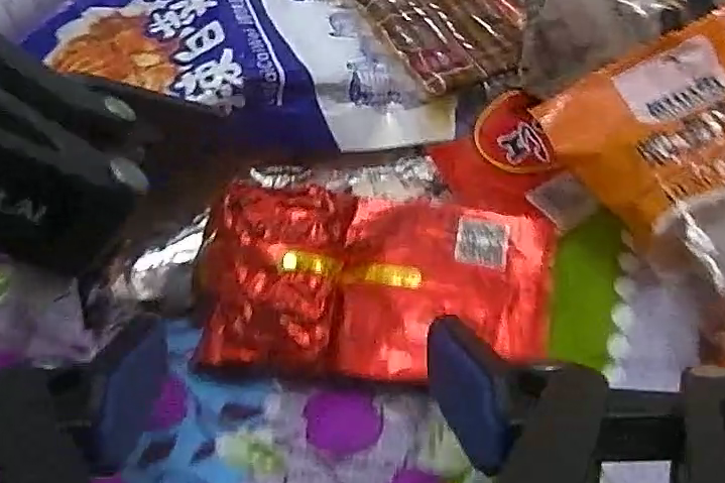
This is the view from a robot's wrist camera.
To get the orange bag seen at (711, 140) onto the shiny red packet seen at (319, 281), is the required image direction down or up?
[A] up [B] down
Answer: [B]
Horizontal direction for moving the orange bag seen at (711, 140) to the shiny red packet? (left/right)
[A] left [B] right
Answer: [A]
